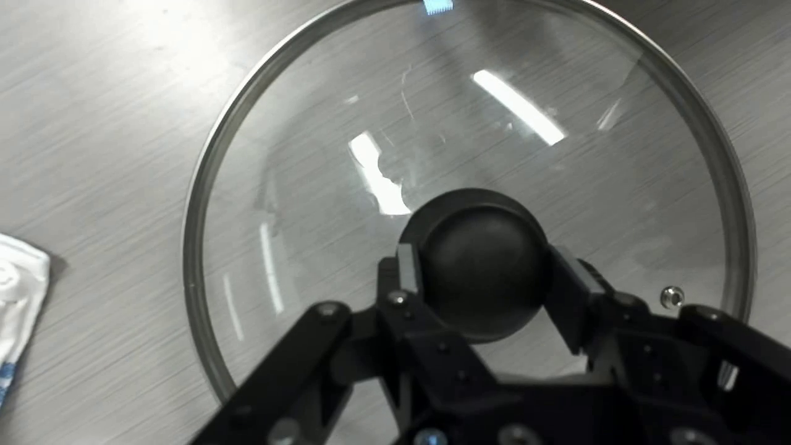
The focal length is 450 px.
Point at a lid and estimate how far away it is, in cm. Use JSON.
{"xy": [416, 99], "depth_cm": 27.3}
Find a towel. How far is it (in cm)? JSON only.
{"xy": [23, 260], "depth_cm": 24.3}
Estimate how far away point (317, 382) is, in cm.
9.9
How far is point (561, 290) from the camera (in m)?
0.149
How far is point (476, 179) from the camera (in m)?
0.285
